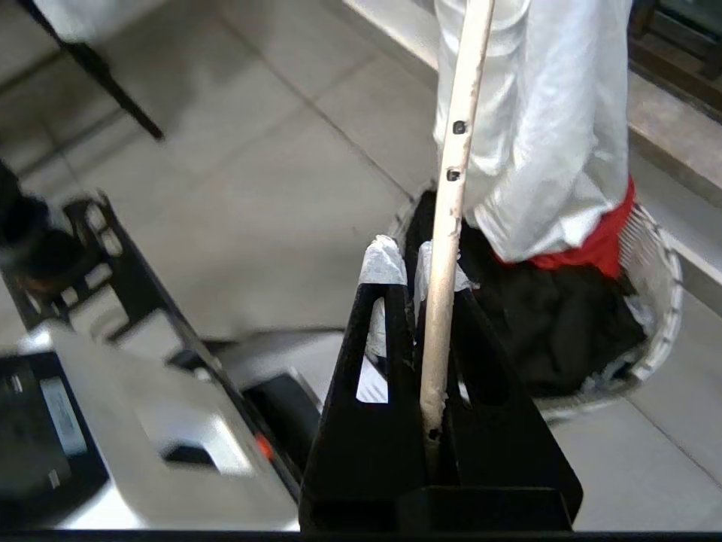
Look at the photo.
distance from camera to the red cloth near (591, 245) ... 616 mm
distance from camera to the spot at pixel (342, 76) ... 1300 mm
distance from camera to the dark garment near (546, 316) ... 609 mm
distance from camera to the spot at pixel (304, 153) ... 1227 mm
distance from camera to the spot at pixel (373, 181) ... 1148 mm
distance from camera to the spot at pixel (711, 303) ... 870 mm
